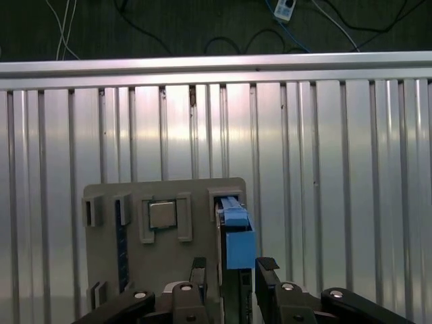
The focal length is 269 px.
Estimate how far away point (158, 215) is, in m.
0.330
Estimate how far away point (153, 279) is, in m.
0.339
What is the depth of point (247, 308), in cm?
19.5
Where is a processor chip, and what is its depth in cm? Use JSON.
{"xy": [163, 214], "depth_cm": 33.1}
